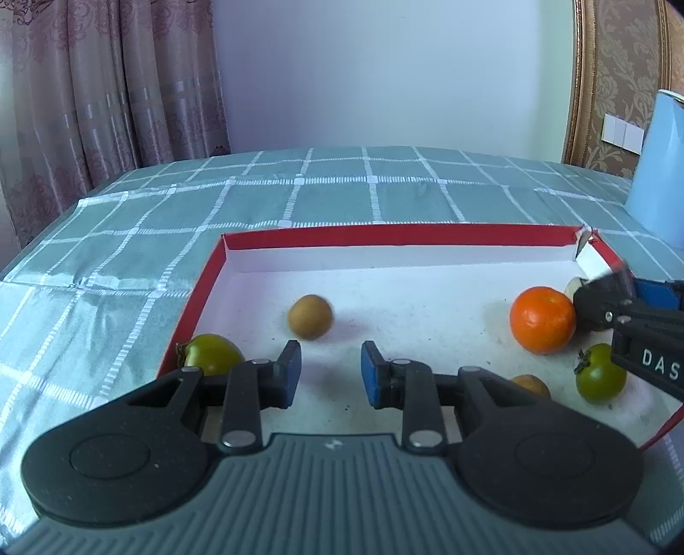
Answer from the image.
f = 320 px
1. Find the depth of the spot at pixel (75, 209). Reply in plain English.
The image puts the spot at pixel (75, 209) at a depth of 15.6 inches.
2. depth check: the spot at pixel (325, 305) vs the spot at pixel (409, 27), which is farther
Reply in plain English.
Between the spot at pixel (325, 305) and the spot at pixel (409, 27), the object deeper in the scene is the spot at pixel (409, 27).
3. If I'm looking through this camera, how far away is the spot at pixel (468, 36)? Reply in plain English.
The z-distance from the camera to the spot at pixel (468, 36) is 27.9 inches.
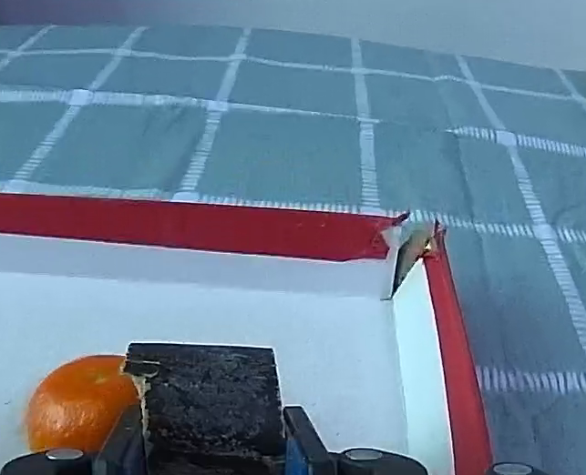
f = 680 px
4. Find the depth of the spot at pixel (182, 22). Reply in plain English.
The image puts the spot at pixel (182, 22) at a depth of 44.3 inches.
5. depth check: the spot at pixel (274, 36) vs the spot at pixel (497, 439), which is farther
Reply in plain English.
Between the spot at pixel (274, 36) and the spot at pixel (497, 439), the object deeper in the scene is the spot at pixel (274, 36).
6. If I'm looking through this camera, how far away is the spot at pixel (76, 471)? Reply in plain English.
The z-distance from the camera to the spot at pixel (76, 471) is 3.6 inches.
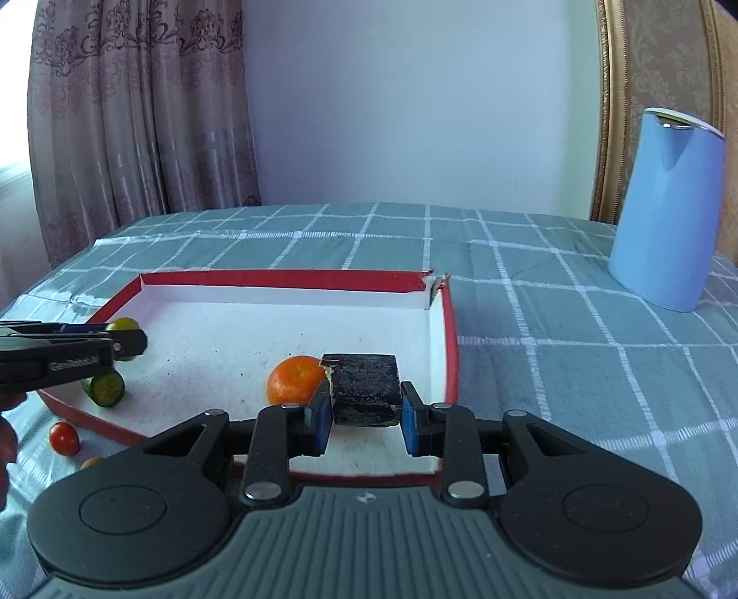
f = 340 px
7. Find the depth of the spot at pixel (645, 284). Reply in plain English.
The image puts the spot at pixel (645, 284) at a depth of 12.3 inches.
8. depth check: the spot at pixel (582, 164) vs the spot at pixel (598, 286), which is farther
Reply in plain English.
Between the spot at pixel (582, 164) and the spot at pixel (598, 286), the object deeper in the scene is the spot at pixel (582, 164).
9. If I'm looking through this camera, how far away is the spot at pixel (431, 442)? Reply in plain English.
The z-distance from the camera to the spot at pixel (431, 442) is 3.6 inches.
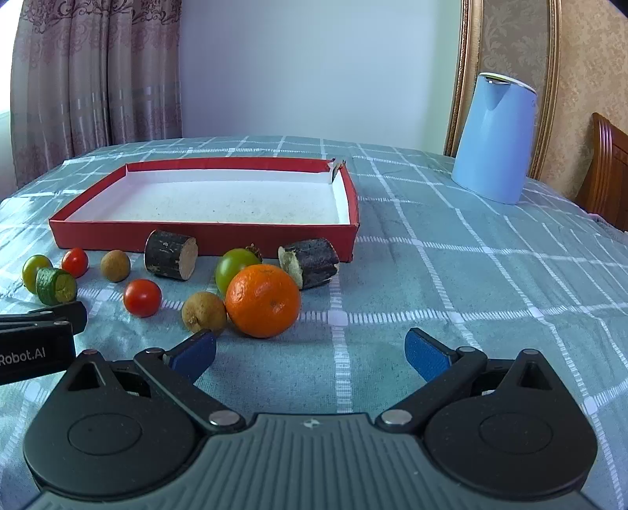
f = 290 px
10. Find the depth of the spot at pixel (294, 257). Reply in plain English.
The image puts the spot at pixel (294, 257) at a depth of 8.0 inches.
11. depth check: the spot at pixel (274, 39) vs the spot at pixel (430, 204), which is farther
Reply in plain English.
Between the spot at pixel (274, 39) and the spot at pixel (430, 204), the object deeper in the scene is the spot at pixel (274, 39).
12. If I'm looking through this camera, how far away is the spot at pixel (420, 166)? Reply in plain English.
The z-distance from the camera to the spot at pixel (420, 166) is 21.7 inches.
